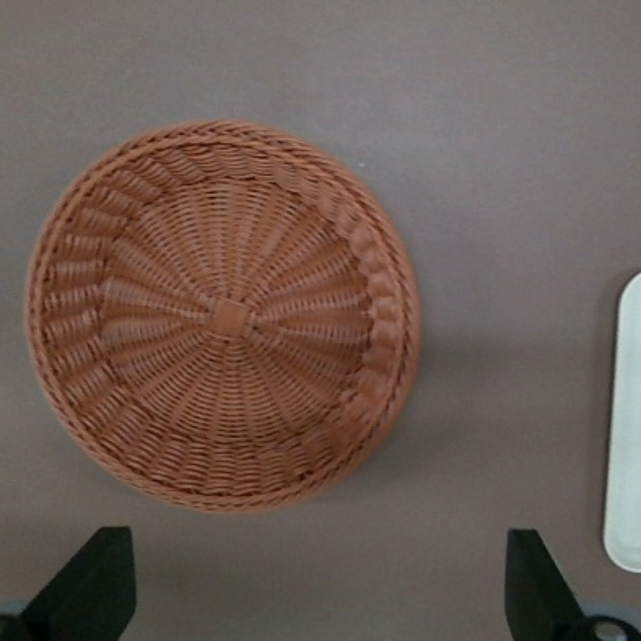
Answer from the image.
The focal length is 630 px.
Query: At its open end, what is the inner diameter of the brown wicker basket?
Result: Around 274 mm
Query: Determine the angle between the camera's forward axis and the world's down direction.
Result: Around 10 deg
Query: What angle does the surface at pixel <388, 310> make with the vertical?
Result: Around 27 deg
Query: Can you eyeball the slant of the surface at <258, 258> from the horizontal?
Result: Around 5 deg
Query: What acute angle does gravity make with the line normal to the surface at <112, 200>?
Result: Around 62 deg
